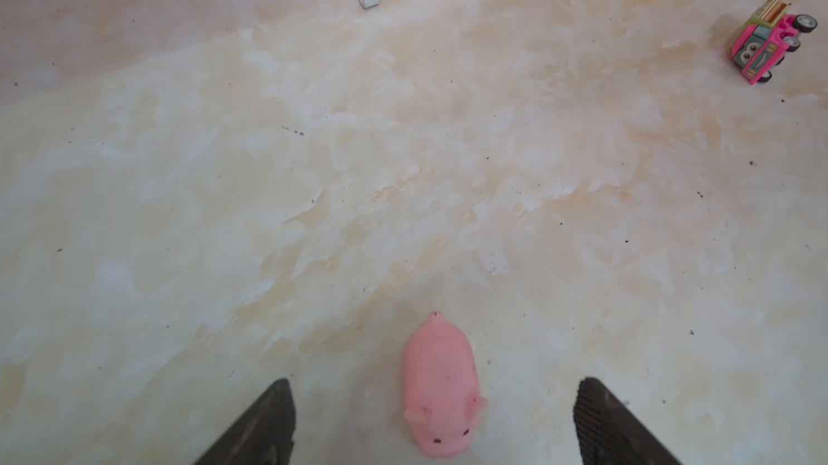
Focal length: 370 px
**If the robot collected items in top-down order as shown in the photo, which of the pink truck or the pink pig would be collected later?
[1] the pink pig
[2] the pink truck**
[1]

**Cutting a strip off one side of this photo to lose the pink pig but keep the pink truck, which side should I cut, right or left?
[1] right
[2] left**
[2]

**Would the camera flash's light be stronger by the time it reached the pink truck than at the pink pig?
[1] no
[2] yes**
[1]

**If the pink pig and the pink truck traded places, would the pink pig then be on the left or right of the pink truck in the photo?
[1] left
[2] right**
[2]

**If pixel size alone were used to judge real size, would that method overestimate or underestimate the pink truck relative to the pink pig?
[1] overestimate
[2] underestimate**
[2]

